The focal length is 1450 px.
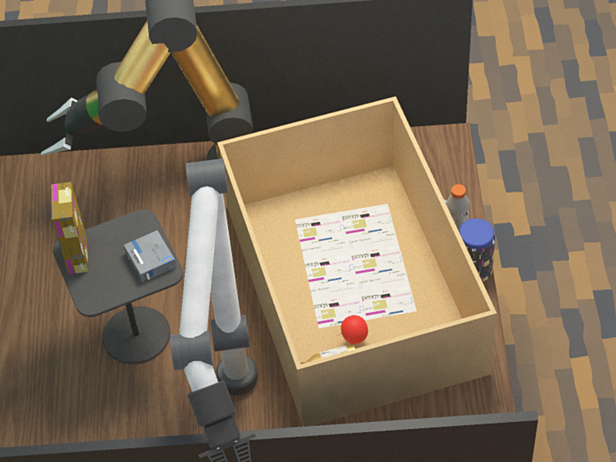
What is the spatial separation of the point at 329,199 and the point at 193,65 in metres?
0.47

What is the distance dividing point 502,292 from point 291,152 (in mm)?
1122

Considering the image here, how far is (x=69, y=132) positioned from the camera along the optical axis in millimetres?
3089

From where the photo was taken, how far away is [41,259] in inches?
126.10

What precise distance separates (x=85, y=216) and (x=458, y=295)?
868 millimetres

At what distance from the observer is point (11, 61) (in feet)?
10.91

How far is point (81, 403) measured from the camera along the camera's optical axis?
2.97 meters

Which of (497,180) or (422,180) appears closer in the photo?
(422,180)

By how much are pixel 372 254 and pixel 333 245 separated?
90mm

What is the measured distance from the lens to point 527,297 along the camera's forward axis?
405.7 centimetres

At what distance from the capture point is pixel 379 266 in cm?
314.0

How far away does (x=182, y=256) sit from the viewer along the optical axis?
318.8 cm

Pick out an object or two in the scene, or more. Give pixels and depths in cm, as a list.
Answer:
- box (149, 256): 282.4 cm

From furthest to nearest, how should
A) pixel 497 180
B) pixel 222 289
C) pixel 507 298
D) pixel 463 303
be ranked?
pixel 497 180 → pixel 507 298 → pixel 463 303 → pixel 222 289

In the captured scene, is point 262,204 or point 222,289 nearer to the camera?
point 222,289

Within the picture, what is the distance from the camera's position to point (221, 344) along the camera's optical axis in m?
2.83

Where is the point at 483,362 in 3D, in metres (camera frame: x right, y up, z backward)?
(0.353, -0.264, -2.918)

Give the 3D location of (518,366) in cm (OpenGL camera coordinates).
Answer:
(56.8, -36.7, -392.0)
